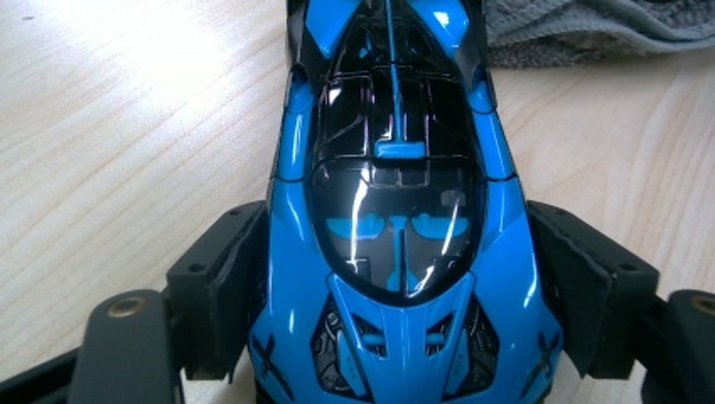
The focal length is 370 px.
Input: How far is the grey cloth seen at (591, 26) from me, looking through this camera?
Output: Roughly 135 millimetres.
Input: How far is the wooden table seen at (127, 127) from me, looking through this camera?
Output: Roughly 134 millimetres.
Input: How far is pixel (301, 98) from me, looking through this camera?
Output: Roughly 92 millimetres.
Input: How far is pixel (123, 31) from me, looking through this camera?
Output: Roughly 161 millimetres.
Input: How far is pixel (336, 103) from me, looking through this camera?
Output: Roughly 87 millimetres.
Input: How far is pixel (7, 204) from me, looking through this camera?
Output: Roughly 117 millimetres.
